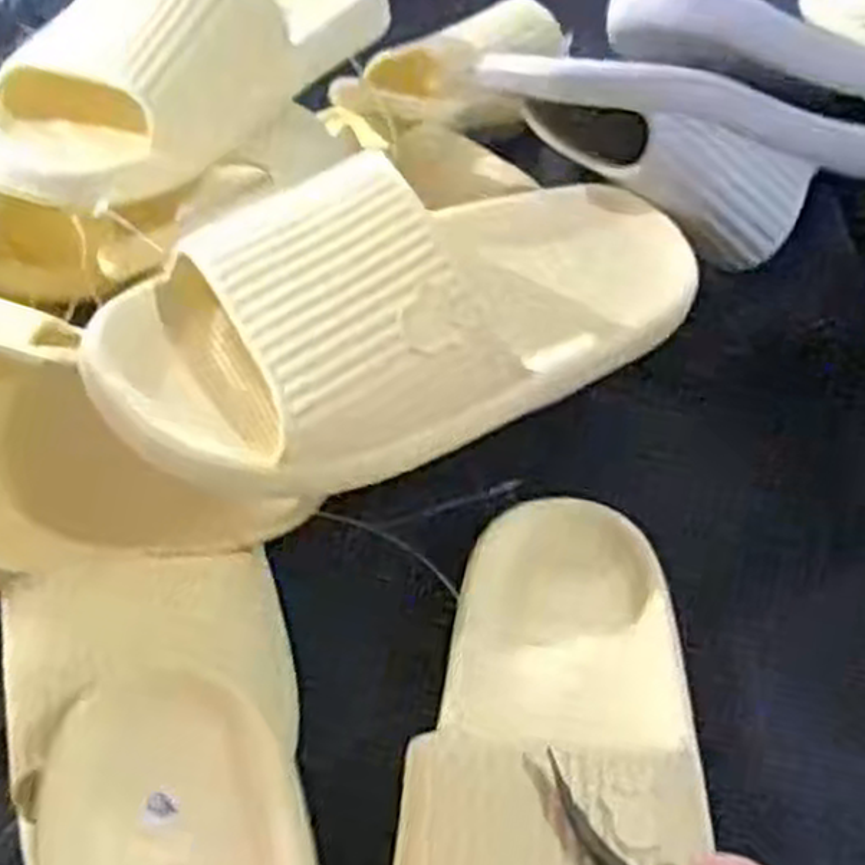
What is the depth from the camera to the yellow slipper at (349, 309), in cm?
43.1
